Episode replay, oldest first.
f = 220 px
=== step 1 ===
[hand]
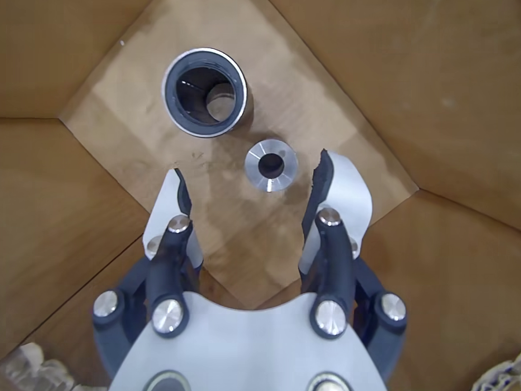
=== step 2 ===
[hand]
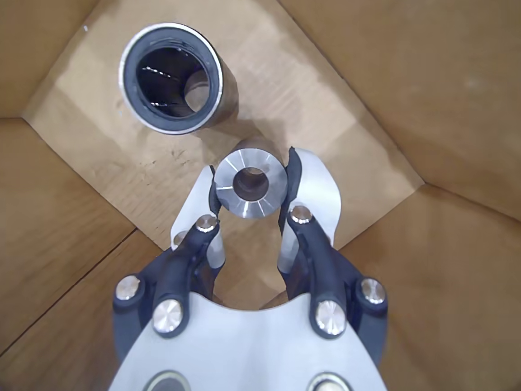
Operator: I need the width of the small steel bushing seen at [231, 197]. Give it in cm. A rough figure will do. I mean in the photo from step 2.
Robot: 4 cm
